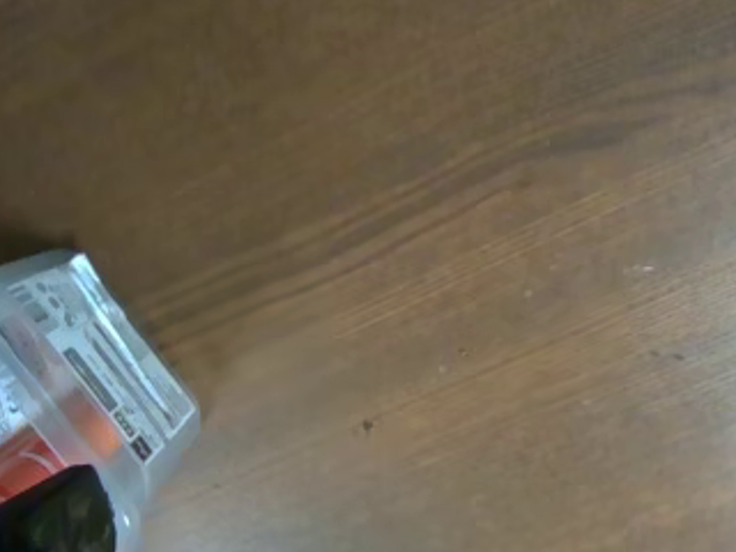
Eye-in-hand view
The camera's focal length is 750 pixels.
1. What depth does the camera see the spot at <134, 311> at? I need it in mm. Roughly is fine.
382 mm
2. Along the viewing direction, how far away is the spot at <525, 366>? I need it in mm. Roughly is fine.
352 mm
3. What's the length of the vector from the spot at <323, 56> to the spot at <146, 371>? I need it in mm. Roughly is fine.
170 mm
